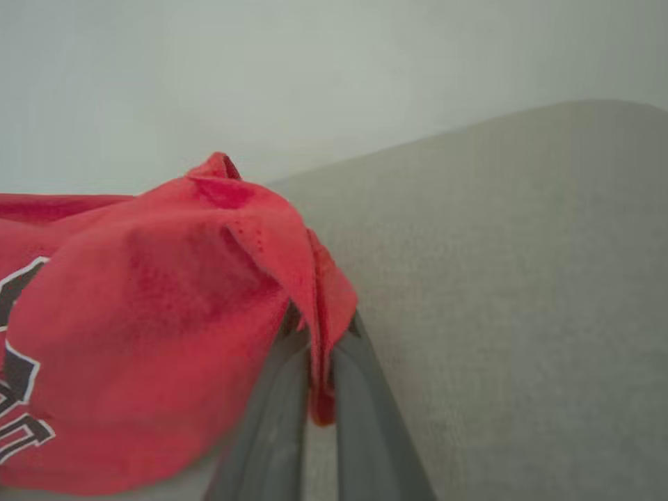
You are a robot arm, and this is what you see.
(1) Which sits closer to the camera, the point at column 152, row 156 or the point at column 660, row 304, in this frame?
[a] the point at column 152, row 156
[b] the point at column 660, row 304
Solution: [b] the point at column 660, row 304
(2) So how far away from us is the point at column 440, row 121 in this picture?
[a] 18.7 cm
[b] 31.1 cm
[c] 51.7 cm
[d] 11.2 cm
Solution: [c] 51.7 cm
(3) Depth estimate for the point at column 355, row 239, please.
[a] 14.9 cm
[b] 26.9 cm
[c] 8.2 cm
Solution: [b] 26.9 cm
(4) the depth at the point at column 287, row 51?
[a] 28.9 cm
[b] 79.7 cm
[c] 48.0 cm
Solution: [c] 48.0 cm
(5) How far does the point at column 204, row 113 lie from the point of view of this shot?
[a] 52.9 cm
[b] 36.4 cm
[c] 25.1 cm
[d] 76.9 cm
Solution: [a] 52.9 cm
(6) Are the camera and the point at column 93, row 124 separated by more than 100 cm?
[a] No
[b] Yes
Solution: [a] No
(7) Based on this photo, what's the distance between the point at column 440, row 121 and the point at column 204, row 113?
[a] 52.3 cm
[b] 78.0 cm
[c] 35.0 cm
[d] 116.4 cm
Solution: [c] 35.0 cm
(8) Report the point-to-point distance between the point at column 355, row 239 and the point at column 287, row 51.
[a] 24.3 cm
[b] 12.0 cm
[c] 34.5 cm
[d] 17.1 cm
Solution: [c] 34.5 cm
